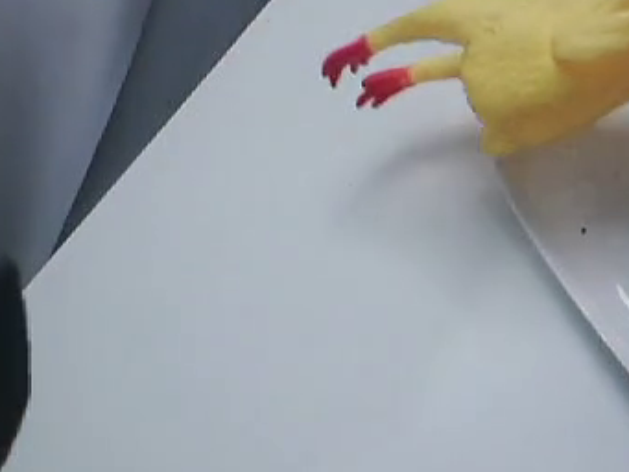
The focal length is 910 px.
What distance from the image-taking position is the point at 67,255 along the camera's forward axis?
0.769 m

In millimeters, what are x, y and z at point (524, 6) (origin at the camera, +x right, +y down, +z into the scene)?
(102, -111, 428)

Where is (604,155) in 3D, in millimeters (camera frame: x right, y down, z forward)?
(158, -43, 487)

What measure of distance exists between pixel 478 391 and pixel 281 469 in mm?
138

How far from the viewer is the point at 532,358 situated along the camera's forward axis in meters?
0.484

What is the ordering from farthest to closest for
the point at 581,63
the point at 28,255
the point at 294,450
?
the point at 28,255 → the point at 294,450 → the point at 581,63

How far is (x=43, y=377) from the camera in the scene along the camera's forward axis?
2.415 ft

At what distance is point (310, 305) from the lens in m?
0.591

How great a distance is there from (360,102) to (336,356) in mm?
155

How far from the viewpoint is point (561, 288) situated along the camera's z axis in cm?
48.5

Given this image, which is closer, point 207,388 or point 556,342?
point 556,342

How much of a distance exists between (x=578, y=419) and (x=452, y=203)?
0.147 metres

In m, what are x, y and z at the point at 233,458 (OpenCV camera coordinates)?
(-0.049, 0.135, 0.593)

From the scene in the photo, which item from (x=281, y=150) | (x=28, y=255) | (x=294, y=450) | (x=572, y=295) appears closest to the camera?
(x=572, y=295)

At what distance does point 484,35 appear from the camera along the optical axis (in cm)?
44.0

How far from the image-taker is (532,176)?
1.664 ft

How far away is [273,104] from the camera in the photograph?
0.672 meters

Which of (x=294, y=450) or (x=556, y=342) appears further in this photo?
(x=294, y=450)

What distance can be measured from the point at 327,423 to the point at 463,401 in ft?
0.302

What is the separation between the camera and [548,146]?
0.508 metres

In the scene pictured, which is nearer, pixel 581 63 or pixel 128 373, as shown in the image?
pixel 581 63

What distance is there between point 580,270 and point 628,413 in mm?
75

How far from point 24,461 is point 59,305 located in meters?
0.116
